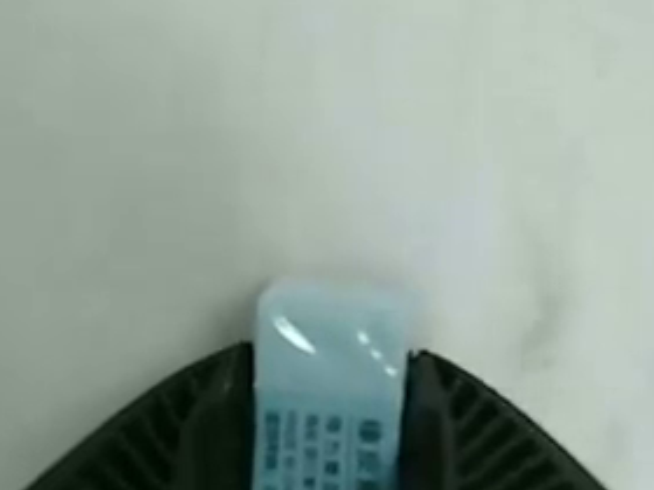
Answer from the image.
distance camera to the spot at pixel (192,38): 0.14 meters
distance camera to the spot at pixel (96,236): 0.15 meters
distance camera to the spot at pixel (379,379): 0.13 meters
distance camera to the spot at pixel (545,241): 0.15 meters
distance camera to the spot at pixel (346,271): 0.15 meters
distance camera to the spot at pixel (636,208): 0.15 meters
